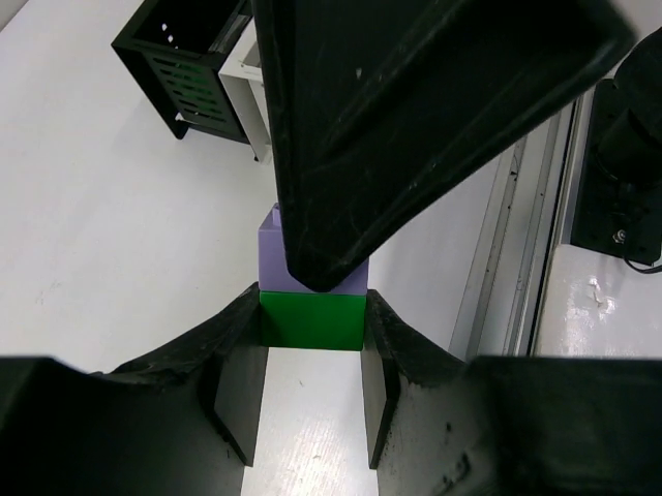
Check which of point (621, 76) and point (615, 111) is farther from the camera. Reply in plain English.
Point (615, 111) is farther.
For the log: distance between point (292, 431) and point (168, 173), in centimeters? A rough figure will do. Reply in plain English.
It comes to 30 cm.
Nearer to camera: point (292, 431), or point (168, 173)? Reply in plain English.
Going with point (292, 431).
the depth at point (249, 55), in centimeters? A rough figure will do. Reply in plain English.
It's about 32 cm away.
